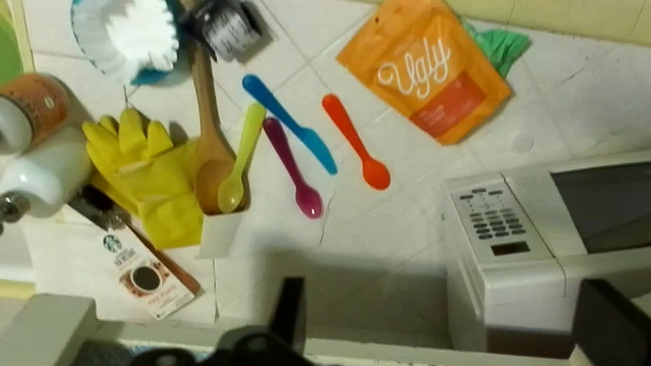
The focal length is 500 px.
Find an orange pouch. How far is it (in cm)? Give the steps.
Position in the image: (429, 77)
Edges: (394, 109), (464, 27)
Size in the image = √((464 − 394)² + (109 − 27)²) = 108 px
Actual size ≈ 12.6 cm
Depth = focal length × actual size / size in the image = 500 × 12.6 / 108 = 58.3 cm
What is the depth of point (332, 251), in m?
0.784
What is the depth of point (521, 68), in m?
0.640
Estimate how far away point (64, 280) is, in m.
0.795
